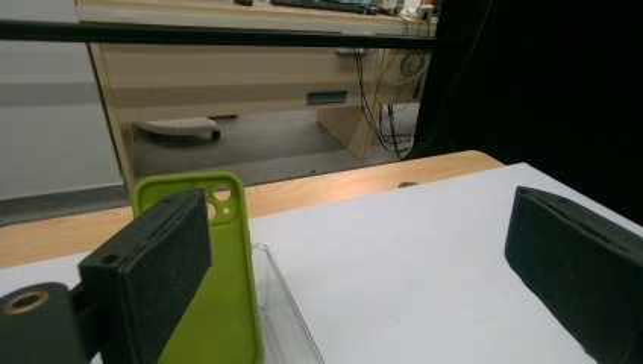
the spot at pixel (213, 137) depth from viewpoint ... 188 cm
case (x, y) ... (223, 296)
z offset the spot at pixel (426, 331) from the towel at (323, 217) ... not visible
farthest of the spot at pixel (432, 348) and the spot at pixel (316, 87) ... the spot at pixel (316, 87)
